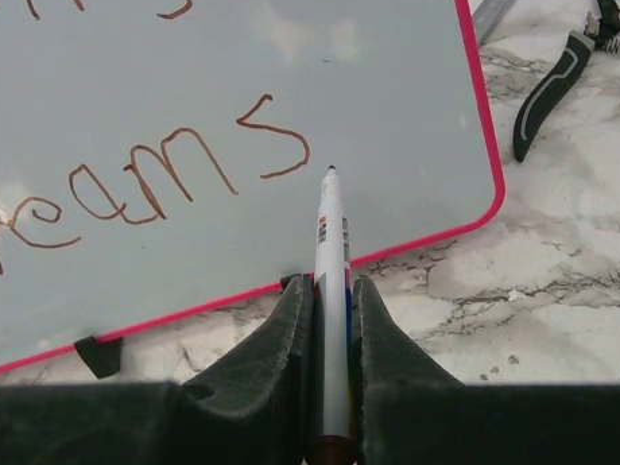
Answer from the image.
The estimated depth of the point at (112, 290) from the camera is 33.1 centimetres.
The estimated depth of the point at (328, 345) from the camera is 11.4 centimetres.
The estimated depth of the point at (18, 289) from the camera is 33.1 centimetres.
